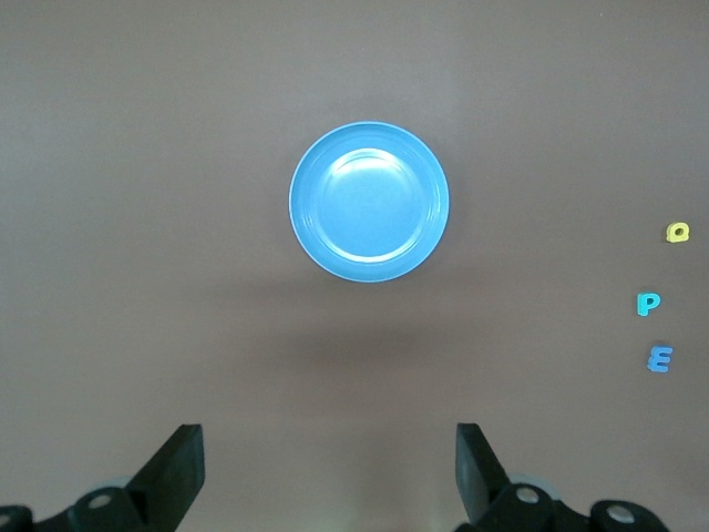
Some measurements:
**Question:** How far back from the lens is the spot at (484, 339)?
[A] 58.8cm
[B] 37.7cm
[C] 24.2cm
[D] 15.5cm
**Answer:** A

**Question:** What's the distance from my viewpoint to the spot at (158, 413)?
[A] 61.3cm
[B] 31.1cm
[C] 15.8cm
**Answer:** A

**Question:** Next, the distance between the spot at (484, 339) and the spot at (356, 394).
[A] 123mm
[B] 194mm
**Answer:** B

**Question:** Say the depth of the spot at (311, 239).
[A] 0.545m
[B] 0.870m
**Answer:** A

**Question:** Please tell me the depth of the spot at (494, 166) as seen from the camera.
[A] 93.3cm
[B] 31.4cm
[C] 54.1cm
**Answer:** C

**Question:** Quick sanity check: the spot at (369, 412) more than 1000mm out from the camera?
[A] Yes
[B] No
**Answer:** B

